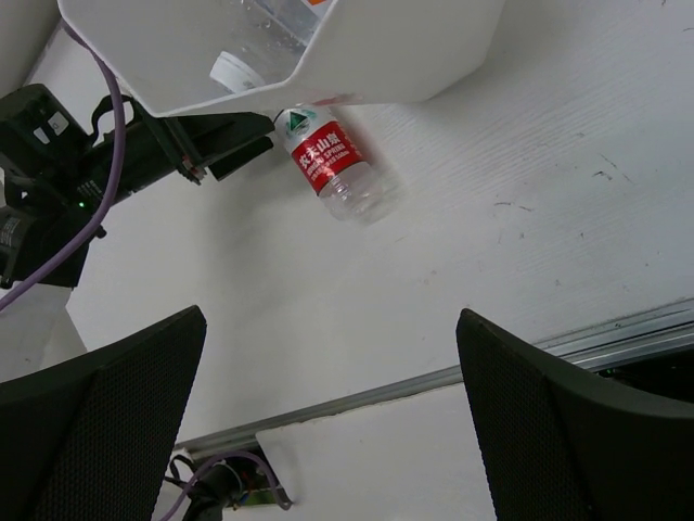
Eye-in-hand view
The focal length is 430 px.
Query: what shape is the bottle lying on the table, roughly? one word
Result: cylindrical
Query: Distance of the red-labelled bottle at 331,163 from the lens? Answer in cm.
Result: ~42.6cm.
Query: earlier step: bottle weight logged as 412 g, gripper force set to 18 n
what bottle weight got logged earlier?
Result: the bottle weight was logged as 412 g.
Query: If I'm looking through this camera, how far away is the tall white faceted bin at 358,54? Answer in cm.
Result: ~19.6cm.
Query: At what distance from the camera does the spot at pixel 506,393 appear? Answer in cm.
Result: ~10.2cm.
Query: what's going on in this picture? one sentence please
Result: a black robot gripper on another arm is next to a small clear bottle on a scuffed white table, beside a white container with another clear bottle in it, while this camera's own dark gripper fingers show at the bottom.
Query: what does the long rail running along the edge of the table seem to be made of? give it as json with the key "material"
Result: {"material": "metal"}
